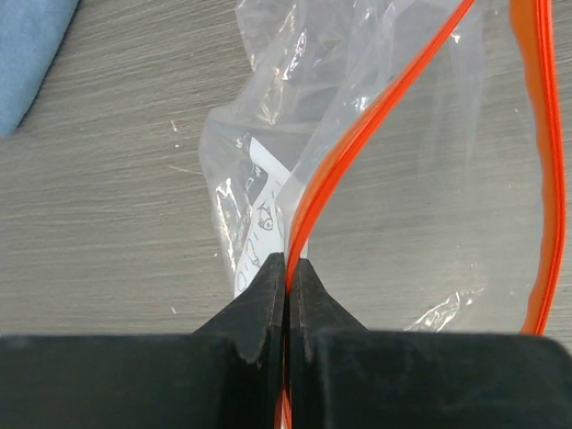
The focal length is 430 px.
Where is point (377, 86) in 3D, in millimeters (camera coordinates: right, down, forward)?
(72, -101, 335)

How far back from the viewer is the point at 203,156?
0.37 meters

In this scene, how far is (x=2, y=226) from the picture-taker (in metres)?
0.45

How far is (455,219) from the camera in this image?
317 mm

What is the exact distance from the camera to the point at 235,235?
0.37 meters

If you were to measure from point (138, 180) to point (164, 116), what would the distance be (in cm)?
6.3

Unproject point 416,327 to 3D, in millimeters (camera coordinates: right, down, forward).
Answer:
(102, 88, 332)

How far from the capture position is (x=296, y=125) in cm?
35.1

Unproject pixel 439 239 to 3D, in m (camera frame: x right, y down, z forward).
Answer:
(0.116, 0.019, 0.321)

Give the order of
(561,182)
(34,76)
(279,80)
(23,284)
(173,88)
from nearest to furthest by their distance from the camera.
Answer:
(561,182) < (279,80) < (173,88) < (34,76) < (23,284)

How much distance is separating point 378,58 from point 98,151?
10.54 inches

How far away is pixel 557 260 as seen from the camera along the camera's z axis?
29.7cm

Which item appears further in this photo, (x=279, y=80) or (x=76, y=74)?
(x=76, y=74)

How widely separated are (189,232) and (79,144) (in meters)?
0.14

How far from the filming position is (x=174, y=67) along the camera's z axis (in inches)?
14.79

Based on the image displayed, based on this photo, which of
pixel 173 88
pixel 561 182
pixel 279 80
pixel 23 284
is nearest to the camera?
pixel 561 182

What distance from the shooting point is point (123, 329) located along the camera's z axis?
0.41 meters

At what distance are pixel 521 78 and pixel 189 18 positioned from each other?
26.8cm

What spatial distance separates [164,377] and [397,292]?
320 millimetres

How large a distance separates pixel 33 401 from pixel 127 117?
397mm

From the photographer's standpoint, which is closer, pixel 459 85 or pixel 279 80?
pixel 459 85

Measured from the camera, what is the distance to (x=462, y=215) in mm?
315
